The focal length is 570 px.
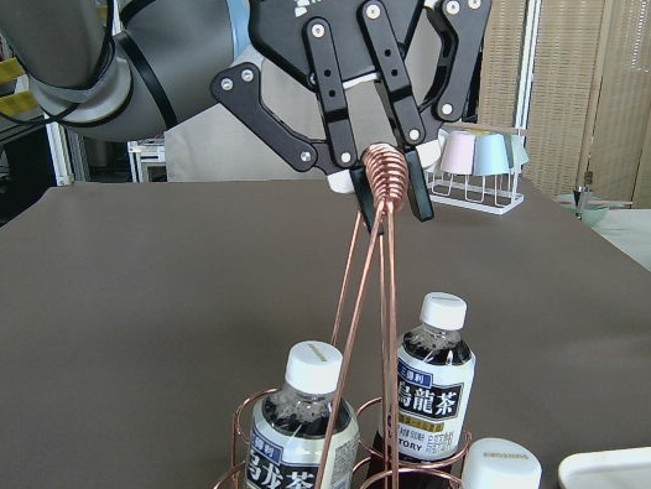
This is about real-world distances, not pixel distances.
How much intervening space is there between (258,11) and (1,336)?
0.707m

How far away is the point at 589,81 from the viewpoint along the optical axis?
5.983 ft

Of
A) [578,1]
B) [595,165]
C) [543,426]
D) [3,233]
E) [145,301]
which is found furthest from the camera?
[595,165]

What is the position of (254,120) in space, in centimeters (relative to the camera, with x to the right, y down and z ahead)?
(-3.3, -5.8, 27.1)

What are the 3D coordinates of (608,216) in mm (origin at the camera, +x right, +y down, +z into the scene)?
(762, -77, 1519)

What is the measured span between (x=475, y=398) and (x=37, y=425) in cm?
47.6

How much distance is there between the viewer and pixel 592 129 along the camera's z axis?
1861mm

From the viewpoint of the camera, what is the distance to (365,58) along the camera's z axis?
264mm

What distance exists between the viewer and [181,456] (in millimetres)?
566

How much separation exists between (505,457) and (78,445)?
1.563 ft

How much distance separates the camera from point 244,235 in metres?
1.130

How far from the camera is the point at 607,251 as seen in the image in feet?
3.372

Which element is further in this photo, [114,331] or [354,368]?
[114,331]

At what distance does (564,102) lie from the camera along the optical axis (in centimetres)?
187.2

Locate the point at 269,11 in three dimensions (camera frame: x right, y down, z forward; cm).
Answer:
(-2.5, -10.3, 25.6)

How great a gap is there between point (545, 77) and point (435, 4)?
1803 mm

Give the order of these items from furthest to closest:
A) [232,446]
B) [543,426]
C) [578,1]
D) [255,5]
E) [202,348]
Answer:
1. [578,1]
2. [202,348]
3. [543,426]
4. [232,446]
5. [255,5]

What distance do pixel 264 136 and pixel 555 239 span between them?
3.078ft

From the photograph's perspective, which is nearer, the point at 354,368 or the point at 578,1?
the point at 354,368

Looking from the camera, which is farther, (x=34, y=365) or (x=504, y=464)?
(x=34, y=365)

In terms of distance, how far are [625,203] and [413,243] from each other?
0.745m

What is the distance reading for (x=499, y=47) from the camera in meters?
1.950

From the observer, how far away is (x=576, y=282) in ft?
2.987
